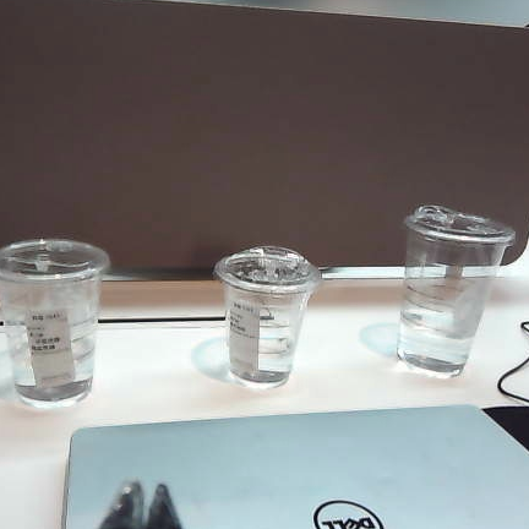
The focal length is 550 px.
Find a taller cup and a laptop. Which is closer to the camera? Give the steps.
Taller cup: at (48, 279), depth ≈ 41.7 cm
Laptop: at (429, 489), depth ≈ 36.4 cm
Comparison: 36.4 < 41.7
Closer: laptop
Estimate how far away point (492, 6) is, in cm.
274.1
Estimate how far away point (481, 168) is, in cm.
76.5
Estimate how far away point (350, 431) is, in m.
0.42
